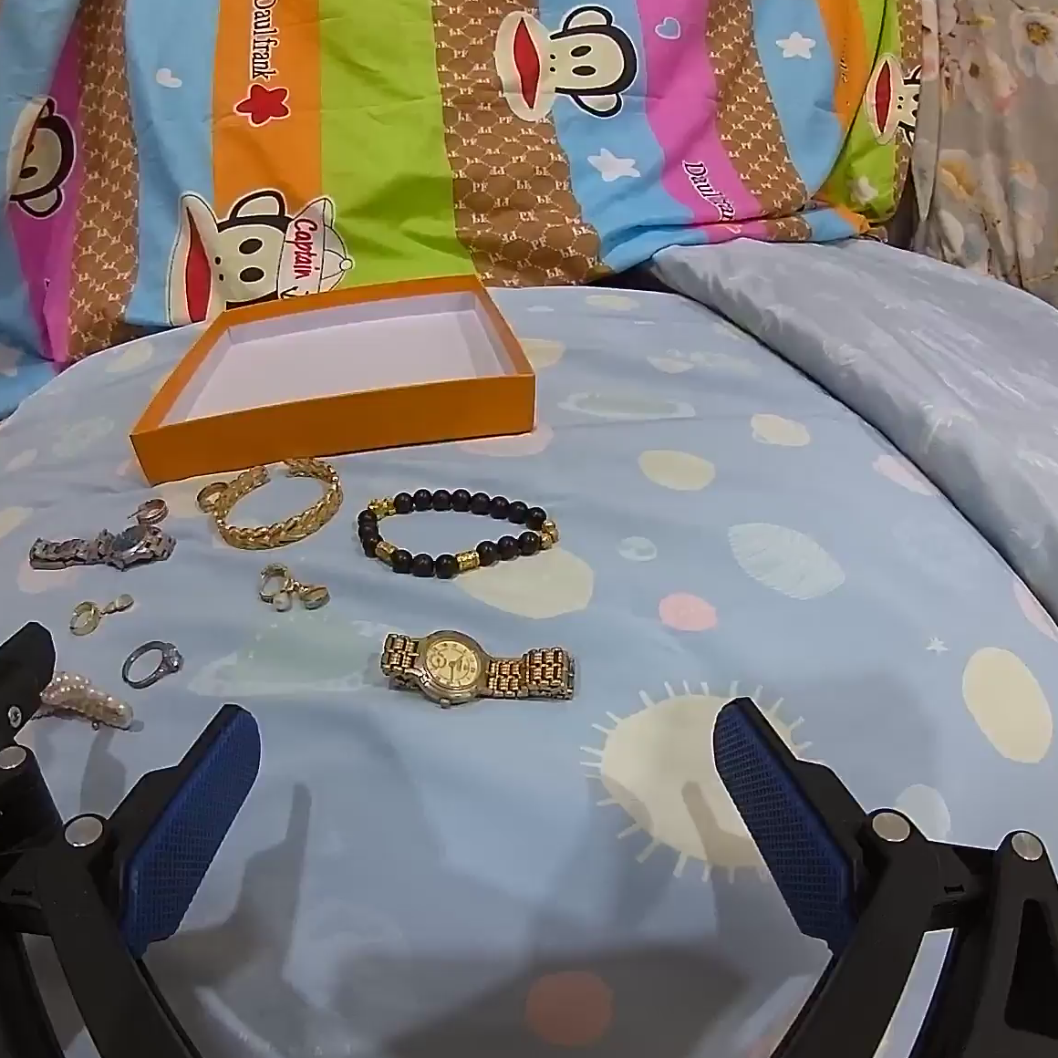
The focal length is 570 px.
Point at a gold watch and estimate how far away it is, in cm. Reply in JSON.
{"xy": [446, 663], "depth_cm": 16.3}
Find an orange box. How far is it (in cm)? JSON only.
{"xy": [400, 362], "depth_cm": 35.0}
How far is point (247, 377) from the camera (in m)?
0.35
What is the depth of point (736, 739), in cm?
10.1
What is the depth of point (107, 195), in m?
0.49
